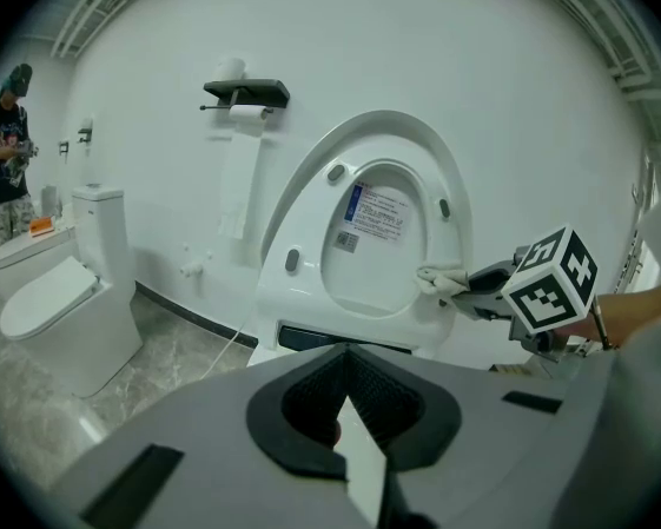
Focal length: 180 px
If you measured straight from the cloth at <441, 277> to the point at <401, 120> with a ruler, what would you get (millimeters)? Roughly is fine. 344 millimeters
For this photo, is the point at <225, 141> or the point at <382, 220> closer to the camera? The point at <382, 220>.
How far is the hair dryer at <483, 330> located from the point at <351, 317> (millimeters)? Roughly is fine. I don't see any hair dryer in this image.
